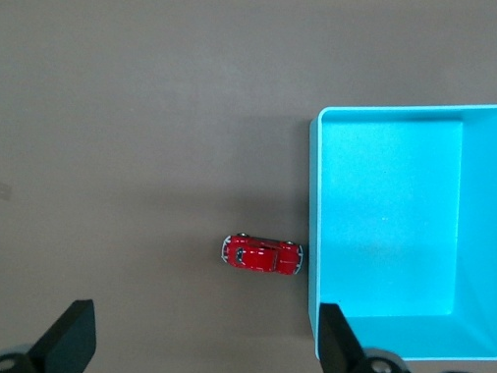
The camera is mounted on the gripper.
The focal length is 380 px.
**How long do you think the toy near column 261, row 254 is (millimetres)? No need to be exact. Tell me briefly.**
Maybe 117 mm.

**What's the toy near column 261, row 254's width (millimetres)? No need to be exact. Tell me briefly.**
46 mm or so.

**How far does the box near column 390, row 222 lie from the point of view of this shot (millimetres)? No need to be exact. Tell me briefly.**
558 mm from the camera.

